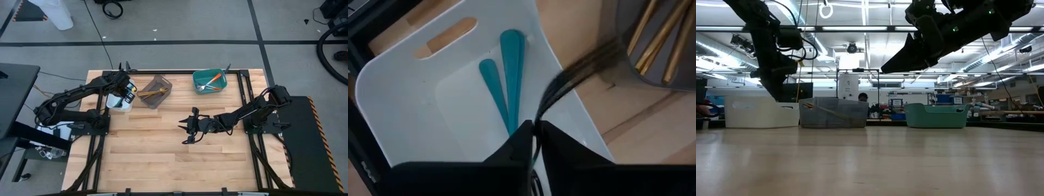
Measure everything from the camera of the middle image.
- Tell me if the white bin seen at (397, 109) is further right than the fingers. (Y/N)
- N
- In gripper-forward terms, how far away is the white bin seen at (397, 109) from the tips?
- For the fingertips to be even with the white bin seen at (397, 109), the arm must advance 0.034 metres.
